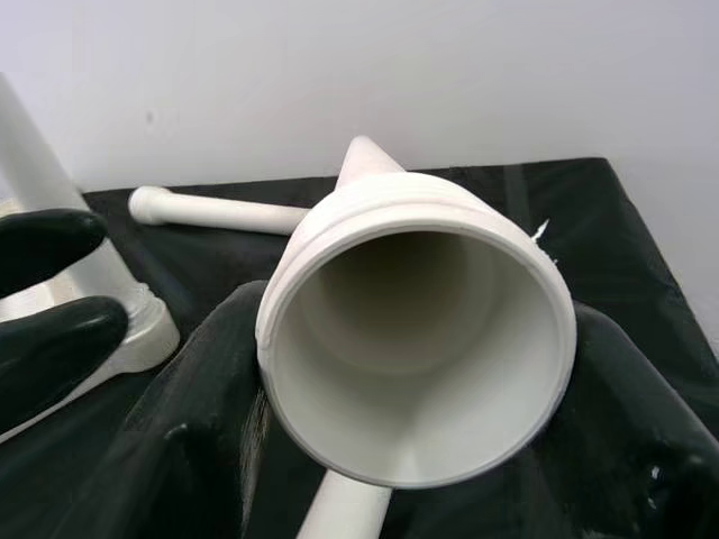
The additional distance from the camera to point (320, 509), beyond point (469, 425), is 0.135 meters.
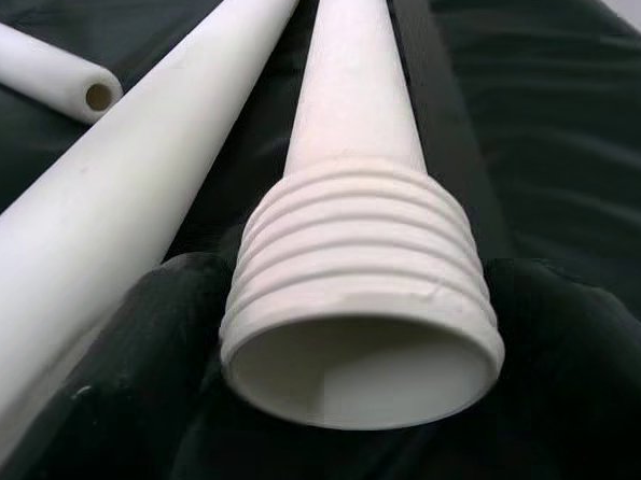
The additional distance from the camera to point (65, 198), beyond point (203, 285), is 0.027 meters.
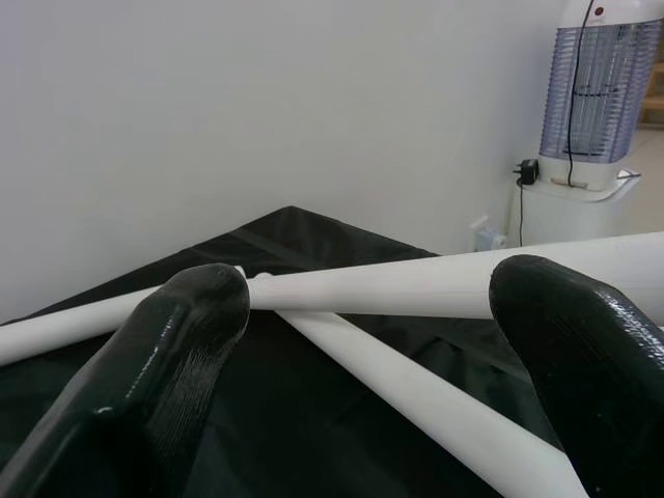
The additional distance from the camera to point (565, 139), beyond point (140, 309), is 0.887 meters.
